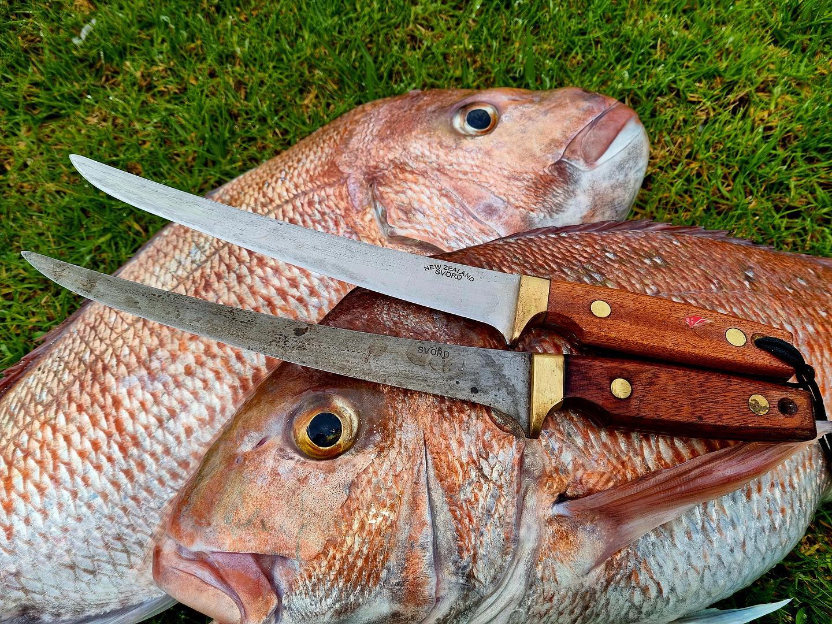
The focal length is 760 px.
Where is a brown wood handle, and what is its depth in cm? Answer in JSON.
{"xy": [661, 329], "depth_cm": 34.6}
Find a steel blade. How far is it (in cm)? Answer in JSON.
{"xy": [318, 343], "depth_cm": 33.8}
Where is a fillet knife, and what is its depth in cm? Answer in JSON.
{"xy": [478, 368], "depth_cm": 33.2}
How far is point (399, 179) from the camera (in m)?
0.47
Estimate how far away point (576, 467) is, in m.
0.34
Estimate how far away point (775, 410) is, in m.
0.34
